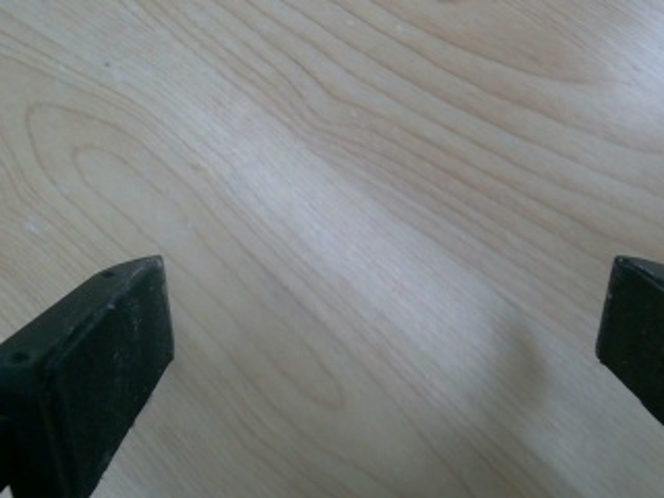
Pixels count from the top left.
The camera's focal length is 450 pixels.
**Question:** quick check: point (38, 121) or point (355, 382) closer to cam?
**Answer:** Point (355, 382)

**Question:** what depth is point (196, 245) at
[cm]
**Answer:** Roughly 12.2 cm

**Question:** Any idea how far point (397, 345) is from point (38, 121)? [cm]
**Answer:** Roughly 12.3 cm

